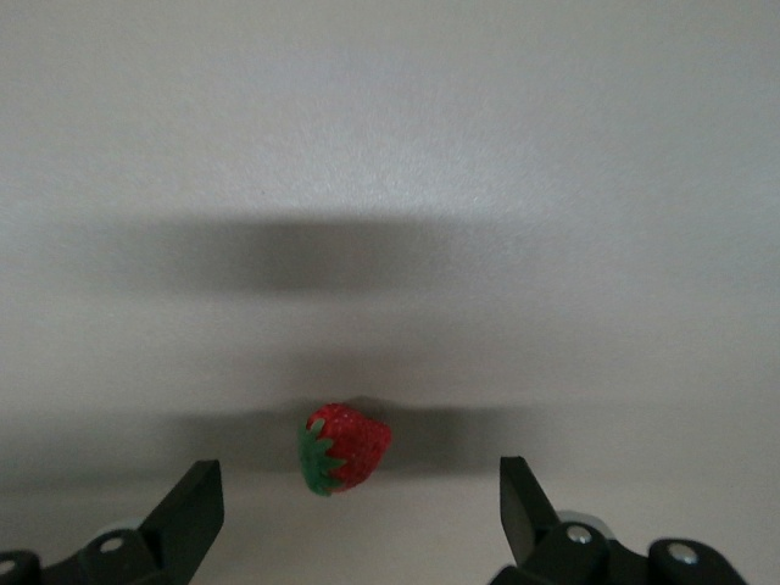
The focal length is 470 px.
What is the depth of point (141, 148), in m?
0.172
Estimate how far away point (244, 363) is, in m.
0.186
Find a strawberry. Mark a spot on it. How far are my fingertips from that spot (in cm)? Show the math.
Where the fingertips would meet: pixel (362, 466), depth: about 16.4 cm
Strawberry: pixel (343, 444), depth: about 17.2 cm
Forward = object depth - fingertip depth = 17.2 - 16.4 = 0.8 cm
Right of the fingertips: about -0.7 cm
Down from the fingertips: about -0.5 cm
Straight-line distance = sqrt(forward^2 + right^2 + down^2) = sqrt(0.8^2 + (-0.7)^2 + (-0.5)^2) = 1.2 cm
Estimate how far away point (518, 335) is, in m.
0.187
